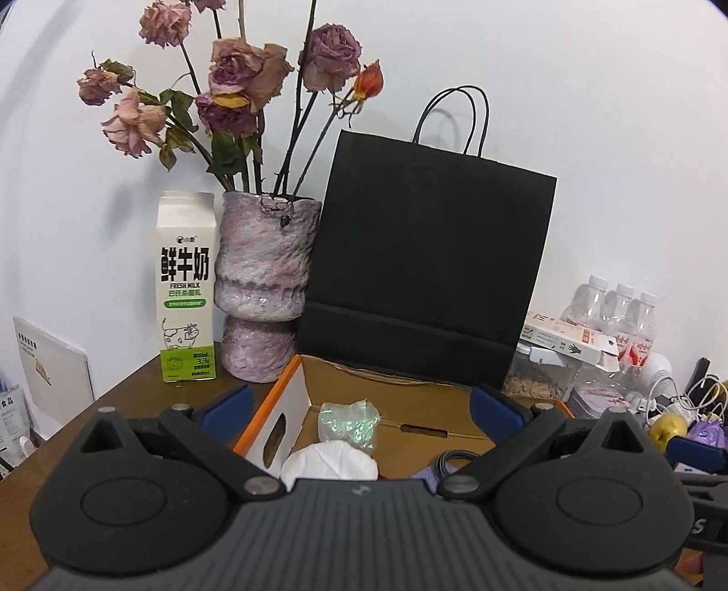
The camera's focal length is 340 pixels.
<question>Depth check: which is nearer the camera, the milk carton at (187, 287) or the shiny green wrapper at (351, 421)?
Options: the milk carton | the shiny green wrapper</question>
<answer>the shiny green wrapper</answer>
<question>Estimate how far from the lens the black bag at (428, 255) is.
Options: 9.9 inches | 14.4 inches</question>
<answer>14.4 inches</answer>
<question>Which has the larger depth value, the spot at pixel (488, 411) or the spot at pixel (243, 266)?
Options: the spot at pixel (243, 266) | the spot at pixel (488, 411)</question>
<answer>the spot at pixel (243, 266)</answer>
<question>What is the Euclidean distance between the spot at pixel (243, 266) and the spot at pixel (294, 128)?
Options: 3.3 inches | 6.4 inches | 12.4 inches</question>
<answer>6.4 inches</answer>
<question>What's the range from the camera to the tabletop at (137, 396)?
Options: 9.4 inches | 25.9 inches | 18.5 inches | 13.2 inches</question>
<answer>13.2 inches</answer>
